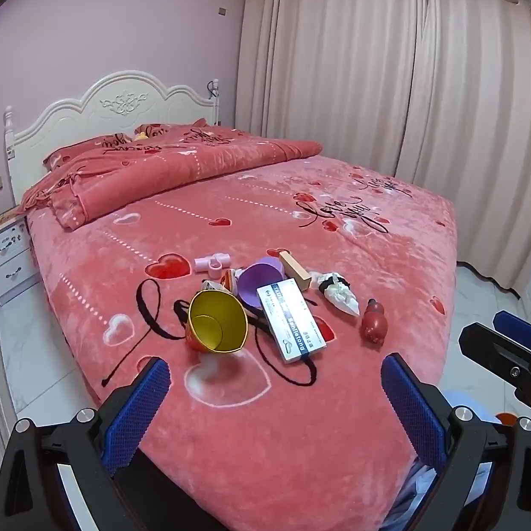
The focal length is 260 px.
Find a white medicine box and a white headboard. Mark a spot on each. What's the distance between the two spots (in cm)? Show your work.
White medicine box: at (290, 321), depth ≈ 34.5 cm
White headboard: at (114, 107), depth ≈ 131.4 cm
Difference across the image ≈ 182.7 cm
Depth difference = 131.4 − 34.5 = 96.9 cm
Total distance = √(difference across the image² + depth difference²) = √(182.7² + 96.9²) = 206.8 cm
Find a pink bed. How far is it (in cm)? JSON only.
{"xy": [276, 423], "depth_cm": 26.2}
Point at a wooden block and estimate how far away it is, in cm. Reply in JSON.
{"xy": [294, 269], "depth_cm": 46.4}
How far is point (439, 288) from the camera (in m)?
0.526
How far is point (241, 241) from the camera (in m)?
0.593
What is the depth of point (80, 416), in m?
0.063
